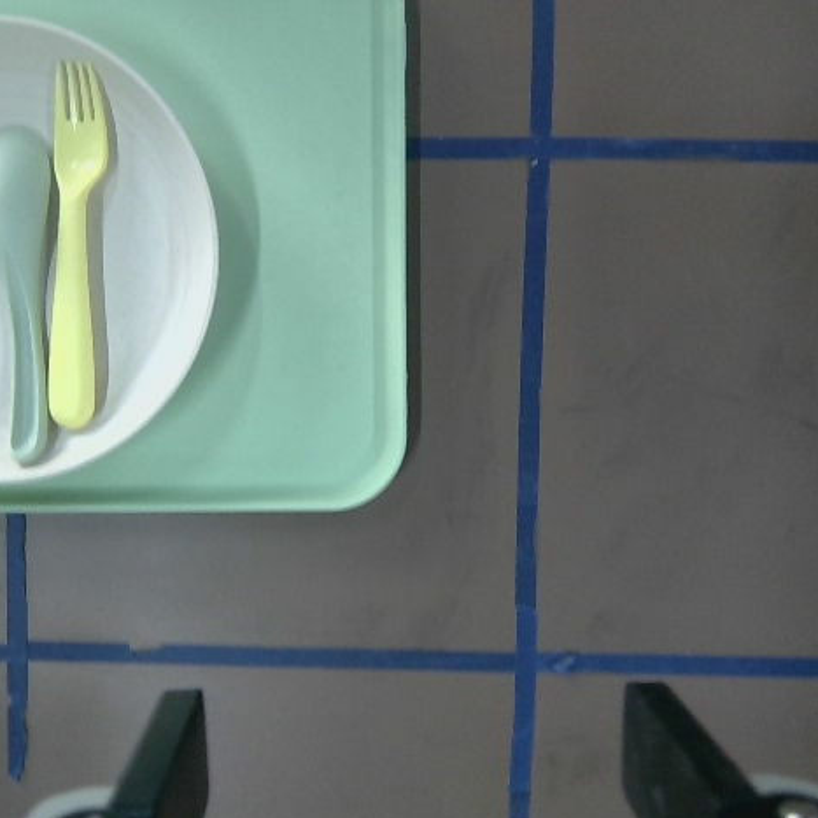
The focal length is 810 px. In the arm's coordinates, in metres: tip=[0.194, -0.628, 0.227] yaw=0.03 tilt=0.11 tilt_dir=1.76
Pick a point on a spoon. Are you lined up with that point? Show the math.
Spoon: pixel (9, 183)
Going straight down, the gripper lands at: (389, 545)
Error right in the image ≈ -0.164 m
Error up in the image ≈ 0.168 m
Image right, in the arm's axes = (cos(yaw), sin(yaw)) = (cos(0.03), sin(0.03)) = (1.000, 0.030)
Image up, in the arm's axes = (-sin(yaw), cos(yaw)) = (-0.030, 1.000)
Move = error right * image right + error up * image up = -0.164 * (1.000, 0.030) + 0.168 * (-0.030, 1.000) = (-0.169, 0.163) m
Goal = tip + move = (0.194, -0.628) + (-0.169, 0.163) = (0.025, -0.465) m
Length of the move = sqrt((-0.169)^2 + 0.163^2) = 0.235 m
Lined up (within 0.02 m)? 0.235 >= 0.02, so no
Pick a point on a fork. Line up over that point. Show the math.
Fork: pixel (79, 100)
Going straight down, the gripper lands at: (389, 545)
Error right in the image ≈ -0.133 m
Error up in the image ≈ 0.204 m
Image right, in the arm's axes = (cos(yaw), sin(yaw)) = (cos(0.03), sin(0.03)) = (1.000, 0.030)
Image up, in the arm's axes = (-sin(yaw), cos(yaw)) = (-0.030, 1.000)
Move = error right * image right + error up * image up = -0.133 * (1.000, 0.030) + 0.204 * (-0.030, 1.000) = (-0.139, 0.200) m
Goal = tip + move = (0.194, -0.628) + (-0.139, 0.200) = (0.055, -0.428) m
Length of the move = sqrt((-0.139)^2 + 0.200^2) = 0.244 m
Lined up already (within 0.02 m)? 0.244 >= 0.02, so no
